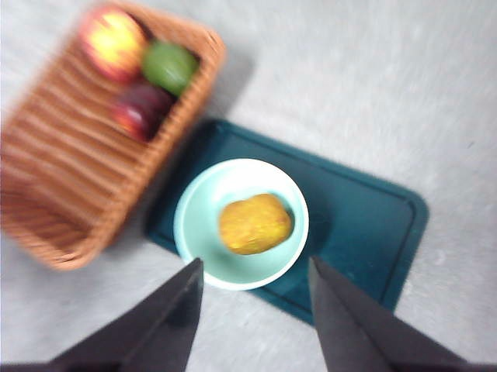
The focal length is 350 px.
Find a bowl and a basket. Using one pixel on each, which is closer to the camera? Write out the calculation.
Bowl: at (200, 240), depth ≈ 34.4 cm
Basket: at (71, 194), depth ≈ 40.8 cm
Depths: 34.4 < 40.8
Closer: bowl
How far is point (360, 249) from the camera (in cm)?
34.4
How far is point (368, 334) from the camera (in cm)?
7.5
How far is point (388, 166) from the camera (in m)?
0.373
